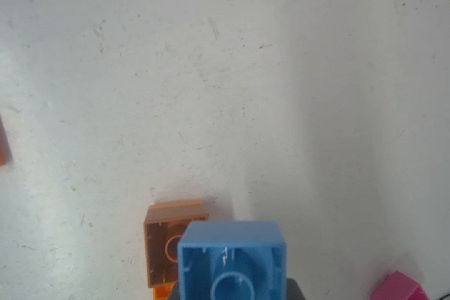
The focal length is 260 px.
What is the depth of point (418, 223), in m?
0.208
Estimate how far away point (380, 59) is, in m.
0.194
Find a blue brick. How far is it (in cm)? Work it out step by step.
Position in the image: (231, 254)
Endpoints: (180, 293), (285, 293)
Apparent size = 285 − 180 = 105 px
Real size ≈ 3.0 cm
Distance from the camera = focal length × real size ÷ apparent size = 260 × 3.0 ÷ 105 = 7.4 cm
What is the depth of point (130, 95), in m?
0.155
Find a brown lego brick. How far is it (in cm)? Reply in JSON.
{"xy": [169, 218], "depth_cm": 14.0}
